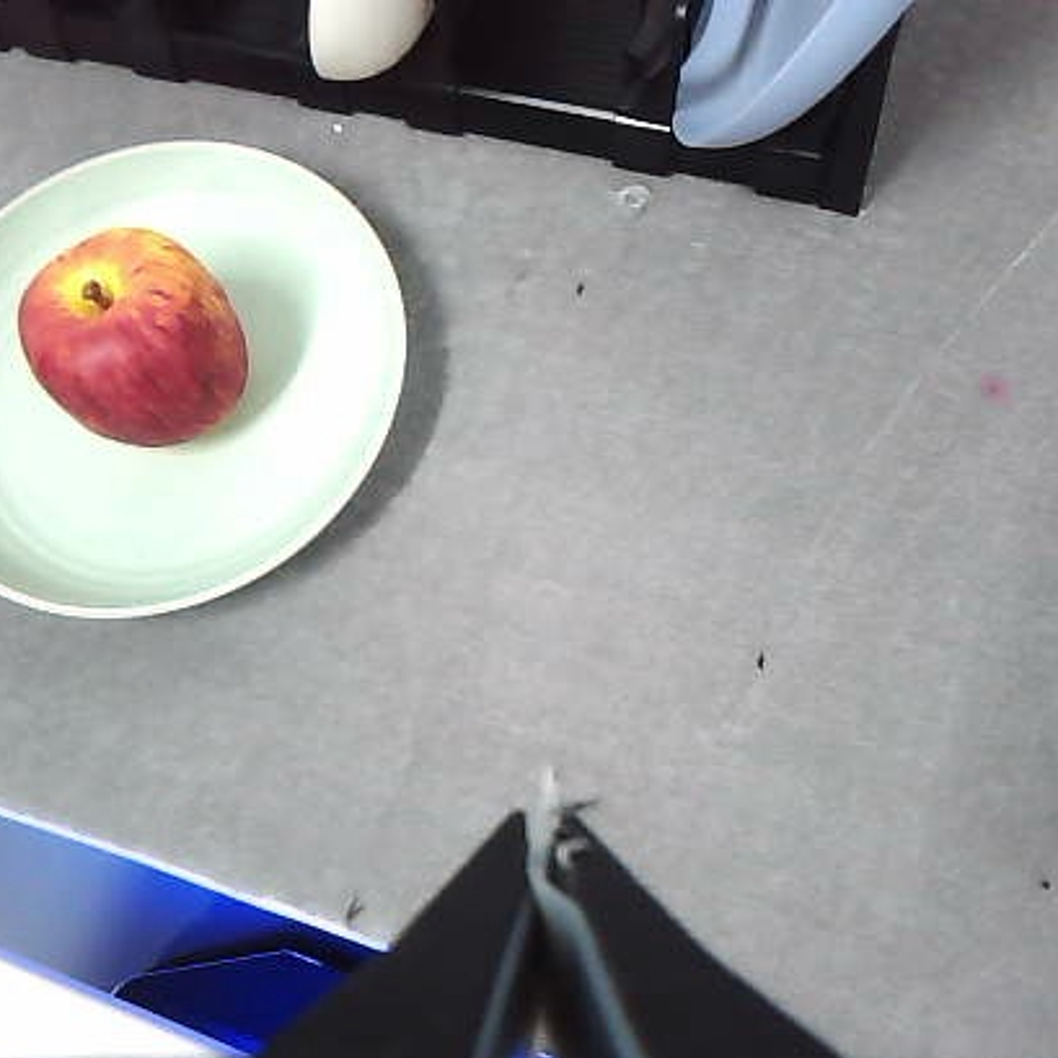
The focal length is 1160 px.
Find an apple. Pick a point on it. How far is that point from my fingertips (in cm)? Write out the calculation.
Where the fingertips would meet: at (544, 841), depth ≈ 13.4 cm
Apple: at (130, 334), depth ≈ 38.8 cm
Forward = object depth − fingertip depth = 38.8 − 13.4 = 25.4 cm
Right of the fingertips ≈ -13.8 cm
Down from the fingertips ≈ -12.0 cm
Distance = √(forward² + right² + down²) = √(25.4² + (-13.8)² + (-12.0)²) = 31.3 cm
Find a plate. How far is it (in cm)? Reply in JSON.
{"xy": [78, 523], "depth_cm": 44.6}
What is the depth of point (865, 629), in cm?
40.4
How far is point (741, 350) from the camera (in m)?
0.442
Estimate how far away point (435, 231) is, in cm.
47.4
